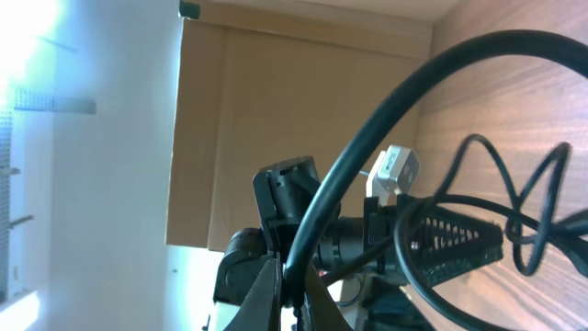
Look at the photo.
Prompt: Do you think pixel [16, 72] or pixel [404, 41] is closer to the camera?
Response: pixel [404, 41]

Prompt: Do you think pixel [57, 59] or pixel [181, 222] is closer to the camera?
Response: pixel [181, 222]

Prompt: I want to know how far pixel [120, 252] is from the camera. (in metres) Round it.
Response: 2.3

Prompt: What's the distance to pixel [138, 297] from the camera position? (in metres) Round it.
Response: 2.3

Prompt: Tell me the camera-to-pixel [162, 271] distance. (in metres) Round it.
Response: 2.3

